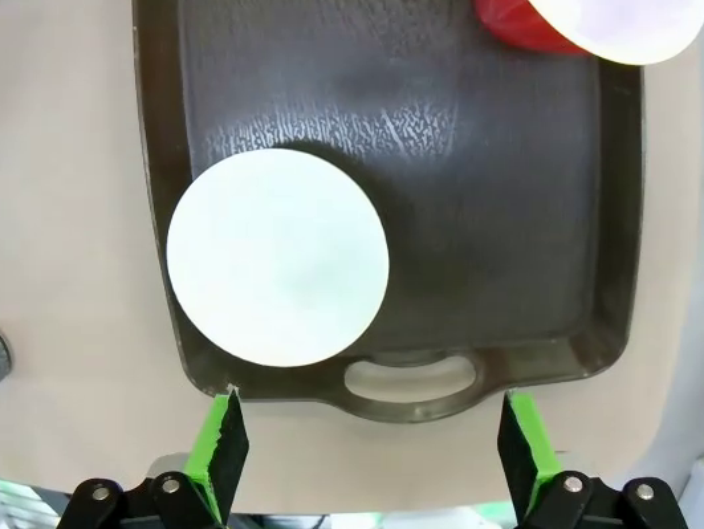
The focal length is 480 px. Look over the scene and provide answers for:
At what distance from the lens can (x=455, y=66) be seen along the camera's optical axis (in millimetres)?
252

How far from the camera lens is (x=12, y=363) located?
328 mm

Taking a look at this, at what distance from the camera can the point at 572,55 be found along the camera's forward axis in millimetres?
245

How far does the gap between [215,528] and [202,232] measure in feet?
0.559

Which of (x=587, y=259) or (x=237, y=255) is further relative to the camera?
(x=587, y=259)

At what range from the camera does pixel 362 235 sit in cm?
22.7

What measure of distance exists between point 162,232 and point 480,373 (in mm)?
214

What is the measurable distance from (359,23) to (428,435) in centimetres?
27.7

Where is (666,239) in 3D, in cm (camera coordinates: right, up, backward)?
(21.5, 1.8, -28.1)

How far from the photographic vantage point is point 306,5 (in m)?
0.244

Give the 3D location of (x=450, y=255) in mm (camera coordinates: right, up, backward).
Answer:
(59, 6, -286)

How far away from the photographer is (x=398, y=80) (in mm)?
256

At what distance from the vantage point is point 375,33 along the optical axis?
24.8 cm

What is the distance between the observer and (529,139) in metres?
0.263

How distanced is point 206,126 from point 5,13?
18.9 centimetres

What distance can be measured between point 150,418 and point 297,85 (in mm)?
262

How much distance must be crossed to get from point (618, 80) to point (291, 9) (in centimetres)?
19.5

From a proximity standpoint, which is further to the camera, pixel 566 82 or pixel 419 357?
pixel 419 357

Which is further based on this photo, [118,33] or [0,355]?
[0,355]

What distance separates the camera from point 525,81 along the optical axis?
0.826 feet

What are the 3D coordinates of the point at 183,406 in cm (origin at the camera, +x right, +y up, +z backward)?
(-12.4, -10.4, -32.9)
